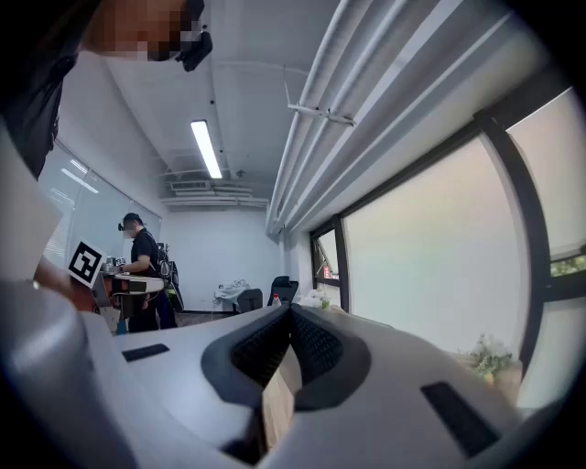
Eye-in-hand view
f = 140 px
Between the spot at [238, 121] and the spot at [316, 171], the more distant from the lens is the spot at [238, 121].
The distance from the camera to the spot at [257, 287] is 9.9 ft.
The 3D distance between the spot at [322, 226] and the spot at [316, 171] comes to 3.5 ft.
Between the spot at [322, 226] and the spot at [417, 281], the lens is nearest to the spot at [417, 281].
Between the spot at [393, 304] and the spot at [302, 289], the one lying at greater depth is the spot at [302, 289].
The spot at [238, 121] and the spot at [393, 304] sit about 9.4 ft from each other.
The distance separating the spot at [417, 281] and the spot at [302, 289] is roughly 6.0 ft.
